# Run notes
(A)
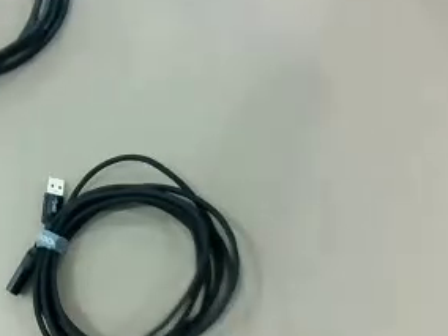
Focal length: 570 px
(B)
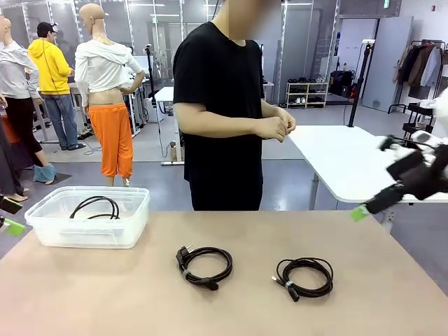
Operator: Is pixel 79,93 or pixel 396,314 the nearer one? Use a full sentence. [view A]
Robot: Of pixel 396,314 and pixel 79,93, the one nearer the lens is pixel 396,314.
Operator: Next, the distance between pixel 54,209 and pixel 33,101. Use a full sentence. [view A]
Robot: Pixel 33,101 lies at a distance from pixel 54,209 of about 97 mm.
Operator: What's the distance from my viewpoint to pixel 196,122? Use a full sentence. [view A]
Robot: The camera's distance to pixel 196,122 comes out to 413 mm.
